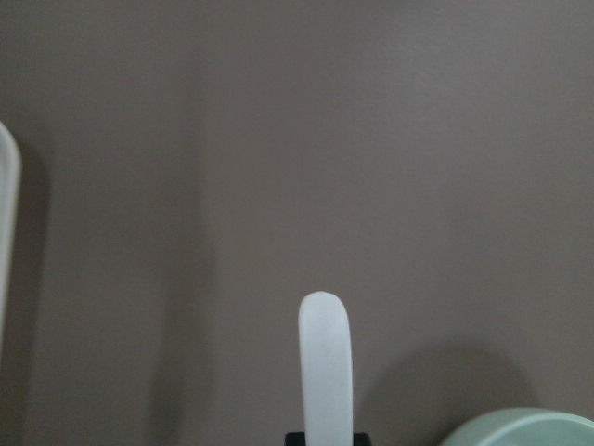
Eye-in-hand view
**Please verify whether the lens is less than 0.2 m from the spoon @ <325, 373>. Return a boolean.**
True

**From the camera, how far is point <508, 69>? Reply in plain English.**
The camera is 0.296 m from point <508, 69>.

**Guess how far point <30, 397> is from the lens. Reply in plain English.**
I'd estimate 0.233 m.

